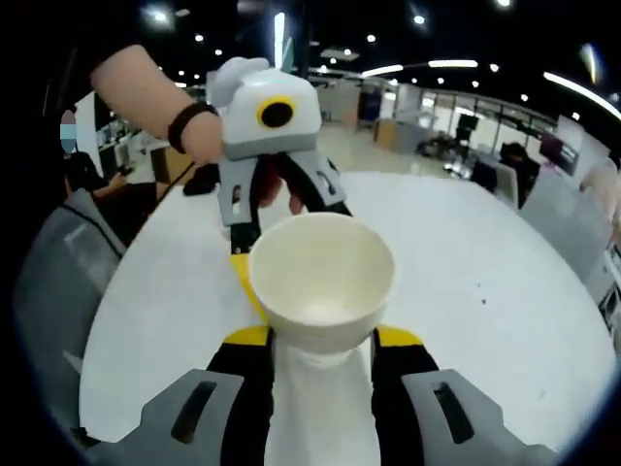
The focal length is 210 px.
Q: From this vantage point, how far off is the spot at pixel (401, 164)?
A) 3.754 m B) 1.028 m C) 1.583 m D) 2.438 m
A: A
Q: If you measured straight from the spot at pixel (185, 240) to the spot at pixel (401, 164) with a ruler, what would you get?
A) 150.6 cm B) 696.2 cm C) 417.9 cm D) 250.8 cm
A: C
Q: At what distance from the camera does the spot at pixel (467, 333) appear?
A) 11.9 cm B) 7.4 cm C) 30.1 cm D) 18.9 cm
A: D
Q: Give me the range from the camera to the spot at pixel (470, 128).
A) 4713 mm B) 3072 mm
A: B
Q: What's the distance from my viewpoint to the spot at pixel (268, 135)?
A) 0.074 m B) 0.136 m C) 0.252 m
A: B
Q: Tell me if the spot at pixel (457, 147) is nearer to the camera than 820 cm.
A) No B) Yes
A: B
